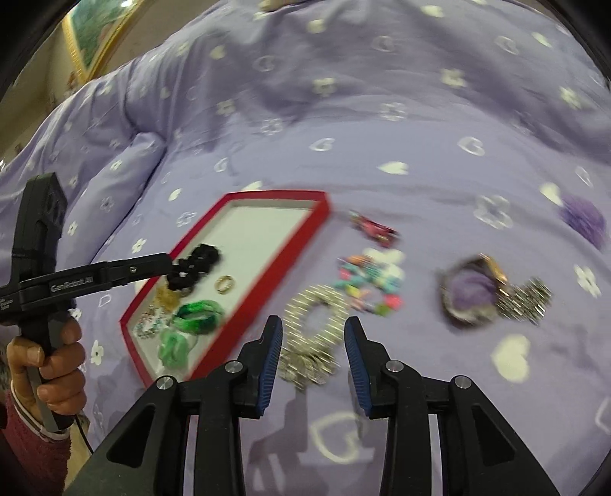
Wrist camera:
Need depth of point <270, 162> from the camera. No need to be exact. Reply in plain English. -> The camera is separated from point <270, 162> by 0.40 m.
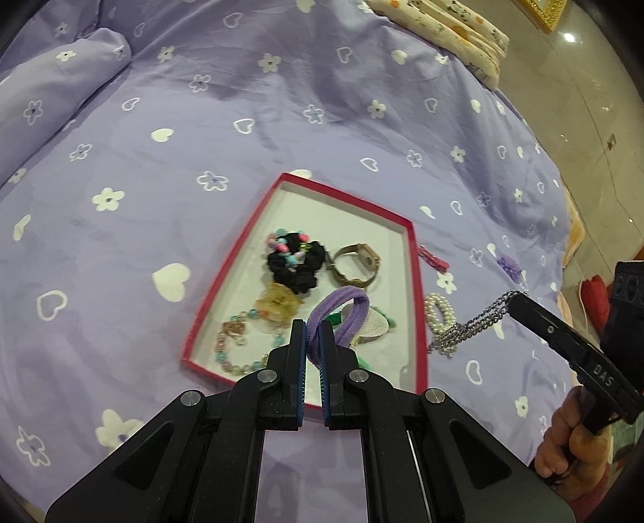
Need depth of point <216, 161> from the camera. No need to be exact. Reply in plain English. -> The camera is separated from point <216, 161> by 0.32 m.
